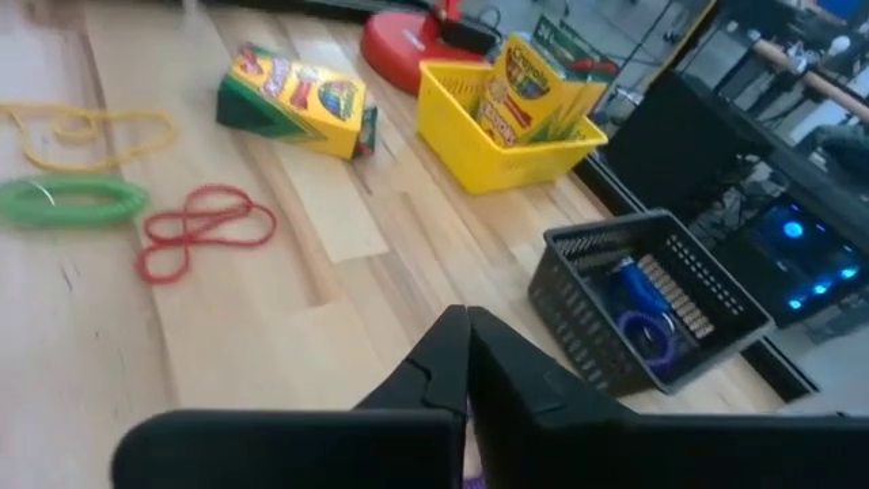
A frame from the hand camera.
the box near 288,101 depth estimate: 12in
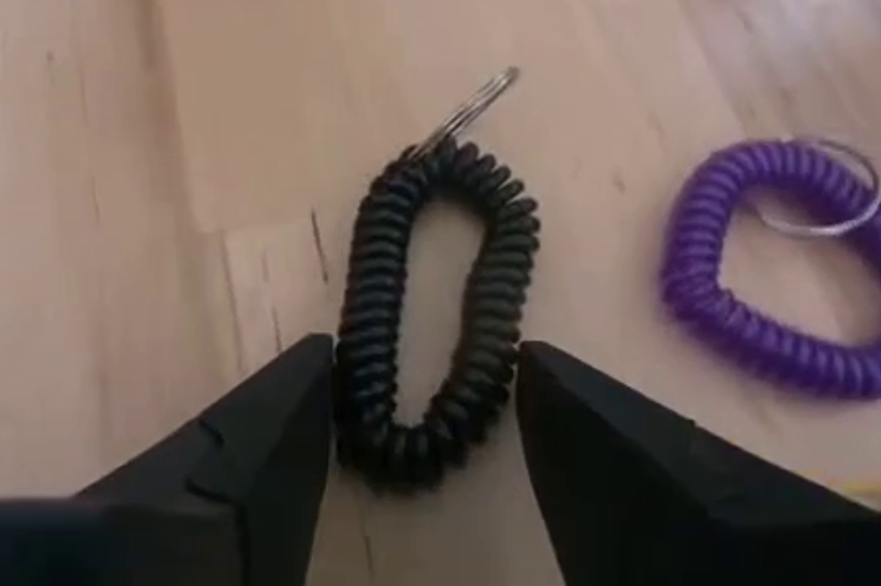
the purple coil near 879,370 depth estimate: 4in
